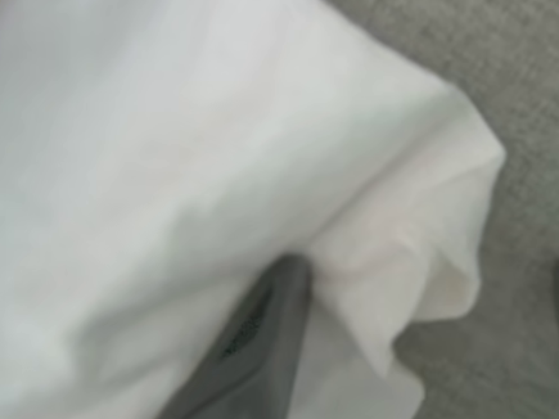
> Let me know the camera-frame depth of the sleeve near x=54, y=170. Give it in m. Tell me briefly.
Depth: 0.10 meters.
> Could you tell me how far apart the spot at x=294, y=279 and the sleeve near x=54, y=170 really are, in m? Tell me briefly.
Straight line: 0.04 meters.
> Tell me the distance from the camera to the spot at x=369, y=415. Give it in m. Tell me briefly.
Around 0.09 meters.
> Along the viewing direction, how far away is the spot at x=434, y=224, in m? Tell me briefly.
It's roughly 0.09 meters from the lens.
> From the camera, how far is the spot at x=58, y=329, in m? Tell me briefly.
Somewhere near 0.10 meters.
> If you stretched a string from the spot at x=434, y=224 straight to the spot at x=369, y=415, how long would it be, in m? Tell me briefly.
About 0.03 meters, straight-line.
